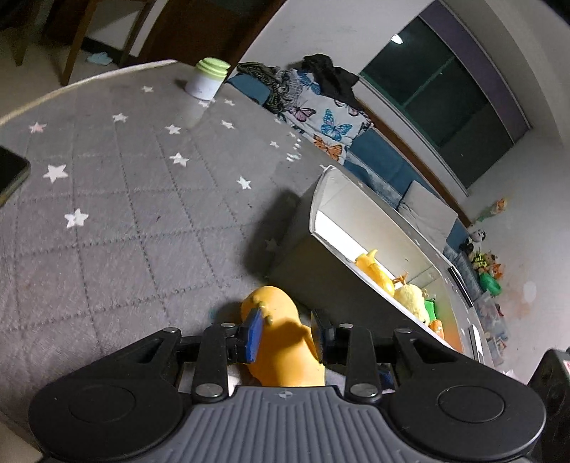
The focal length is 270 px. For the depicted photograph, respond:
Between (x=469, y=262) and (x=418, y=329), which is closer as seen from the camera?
(x=418, y=329)

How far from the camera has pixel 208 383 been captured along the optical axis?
63 mm

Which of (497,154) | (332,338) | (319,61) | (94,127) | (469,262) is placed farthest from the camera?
(497,154)

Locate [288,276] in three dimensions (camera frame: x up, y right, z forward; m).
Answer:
(-0.024, 0.001, 0.243)

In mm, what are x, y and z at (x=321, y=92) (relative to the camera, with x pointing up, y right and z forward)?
(1010, 218, 1465)

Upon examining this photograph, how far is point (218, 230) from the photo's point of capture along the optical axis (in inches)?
9.92

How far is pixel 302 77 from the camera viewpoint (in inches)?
55.97

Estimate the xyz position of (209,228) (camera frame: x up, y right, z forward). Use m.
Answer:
(0.022, -0.075, 0.246)

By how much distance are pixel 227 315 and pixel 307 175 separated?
341 millimetres

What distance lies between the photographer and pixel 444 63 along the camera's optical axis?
1864 millimetres

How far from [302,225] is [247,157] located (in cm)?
19.2

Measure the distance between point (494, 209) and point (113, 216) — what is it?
314.9 cm

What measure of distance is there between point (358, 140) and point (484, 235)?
1.731m

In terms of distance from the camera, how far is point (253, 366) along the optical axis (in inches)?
6.48

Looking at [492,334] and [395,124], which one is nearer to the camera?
[492,334]

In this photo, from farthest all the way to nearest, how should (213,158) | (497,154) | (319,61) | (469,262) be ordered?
(497,154)
(469,262)
(319,61)
(213,158)

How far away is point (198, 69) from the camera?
1.225 ft

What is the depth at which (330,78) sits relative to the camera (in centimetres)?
146.2

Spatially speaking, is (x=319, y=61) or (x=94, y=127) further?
(x=319, y=61)

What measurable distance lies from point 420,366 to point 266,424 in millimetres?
49

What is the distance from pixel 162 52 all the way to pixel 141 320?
8.228ft

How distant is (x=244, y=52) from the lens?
1.568m

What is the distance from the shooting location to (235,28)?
1530 millimetres
